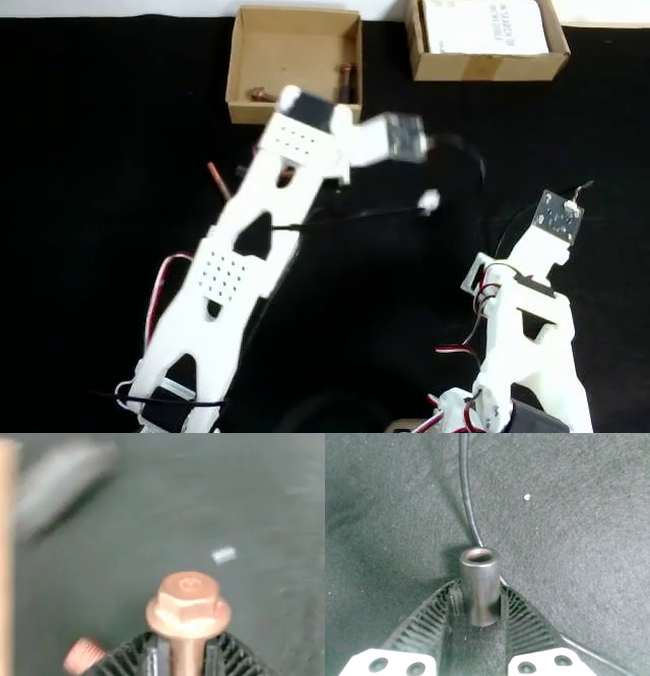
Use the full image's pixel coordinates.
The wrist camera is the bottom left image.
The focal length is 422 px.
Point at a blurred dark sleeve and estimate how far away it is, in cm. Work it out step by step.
Pixel: (61, 479)
Edge pixels: (37, 461), (78, 508)
Size in pixels = sqrt((78 - 37)^2 + (508 - 461)^2) = 62 px
Physical size: about 2.2 cm
Distance = focal length * physical size / size in pixels = 422 * 2.2 / 62 = 15.0 cm
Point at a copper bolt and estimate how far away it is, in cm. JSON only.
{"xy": [185, 671], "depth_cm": 12.6}
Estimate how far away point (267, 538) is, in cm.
14.9
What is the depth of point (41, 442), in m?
0.153
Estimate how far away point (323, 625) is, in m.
0.157
